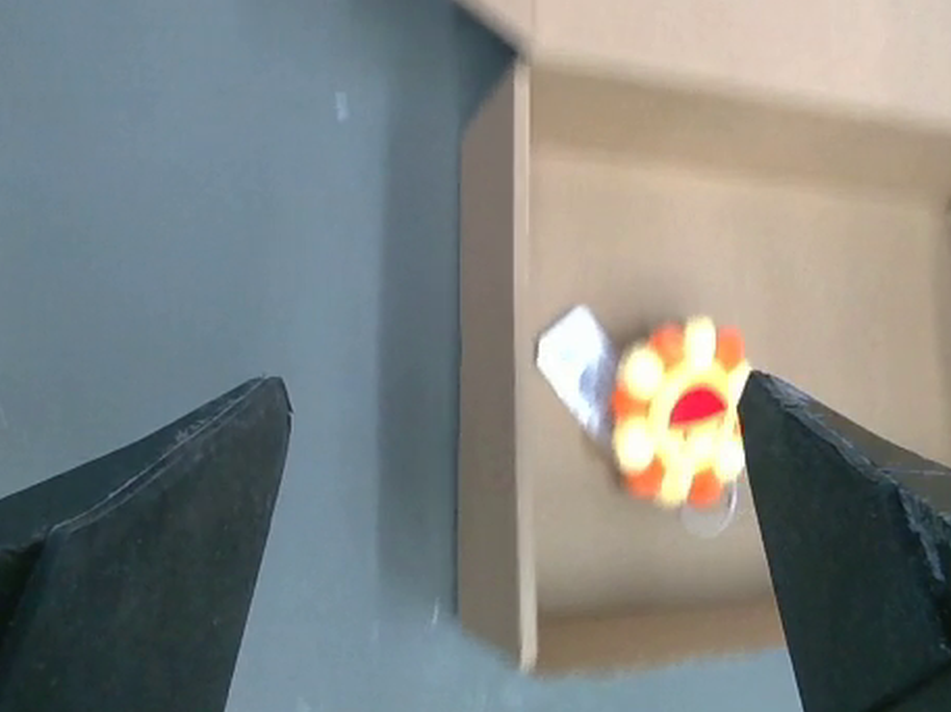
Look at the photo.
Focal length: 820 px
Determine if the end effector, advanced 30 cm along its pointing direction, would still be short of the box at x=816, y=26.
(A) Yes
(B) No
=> (B) No
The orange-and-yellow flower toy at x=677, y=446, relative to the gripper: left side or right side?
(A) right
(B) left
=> (A) right
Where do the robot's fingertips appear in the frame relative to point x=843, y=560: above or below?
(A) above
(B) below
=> (A) above
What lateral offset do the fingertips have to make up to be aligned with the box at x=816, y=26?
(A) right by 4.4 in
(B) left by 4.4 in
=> (A) right by 4.4 in
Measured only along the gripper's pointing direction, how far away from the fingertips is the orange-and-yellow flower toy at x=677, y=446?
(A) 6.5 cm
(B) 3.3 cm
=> (A) 6.5 cm
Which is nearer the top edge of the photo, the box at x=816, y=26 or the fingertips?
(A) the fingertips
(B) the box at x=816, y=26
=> (B) the box at x=816, y=26
